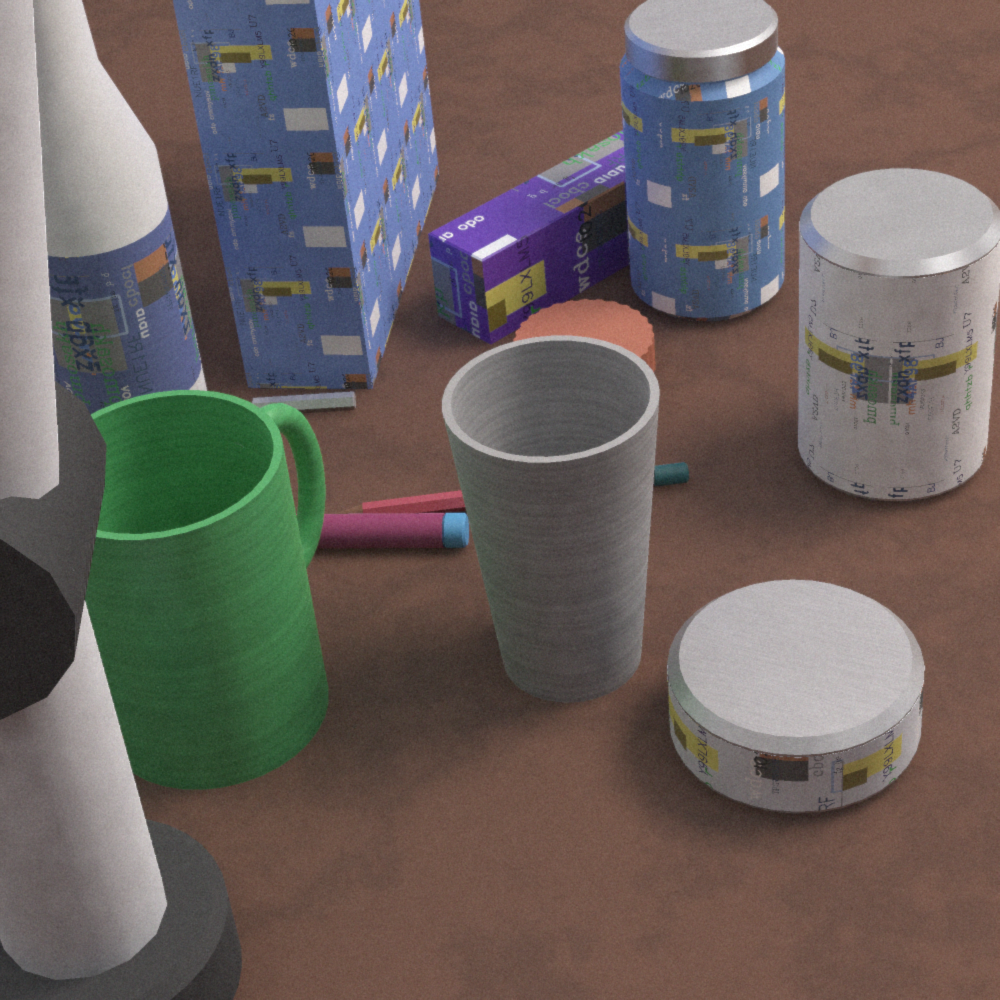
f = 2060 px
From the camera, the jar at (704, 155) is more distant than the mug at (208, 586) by 19.5 cm.
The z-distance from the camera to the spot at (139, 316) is 79.3 cm.
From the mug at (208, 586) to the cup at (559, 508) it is 11.5 cm.
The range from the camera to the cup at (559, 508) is 66.1 cm.
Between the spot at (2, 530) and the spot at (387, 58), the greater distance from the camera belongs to the spot at (387, 58).
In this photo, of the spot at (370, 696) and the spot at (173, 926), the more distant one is the spot at (370, 696).
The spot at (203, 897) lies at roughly 62.2 cm from the camera.
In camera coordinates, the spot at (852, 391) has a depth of 76.8 cm.
